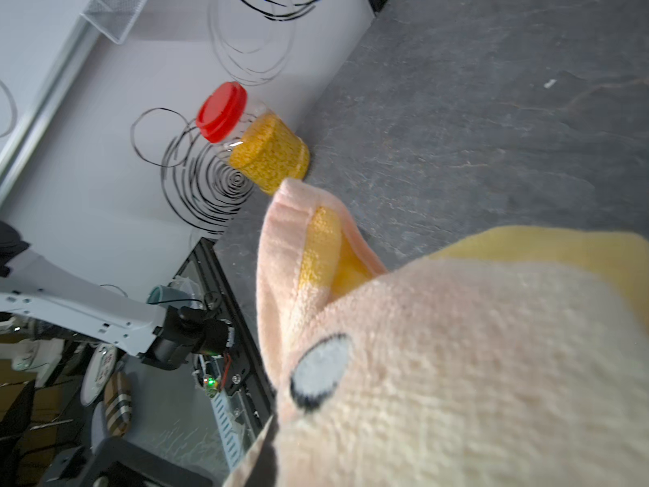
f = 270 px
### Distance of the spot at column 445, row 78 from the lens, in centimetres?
Close to 46.8 cm.

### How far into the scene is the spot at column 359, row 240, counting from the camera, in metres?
Roughly 0.101 m.

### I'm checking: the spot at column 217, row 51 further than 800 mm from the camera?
No.

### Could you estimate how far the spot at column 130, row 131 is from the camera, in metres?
That's 0.548 m.

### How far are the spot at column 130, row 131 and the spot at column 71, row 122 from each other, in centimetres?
That's roughly 9.2 cm.

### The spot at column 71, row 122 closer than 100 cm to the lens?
Yes.

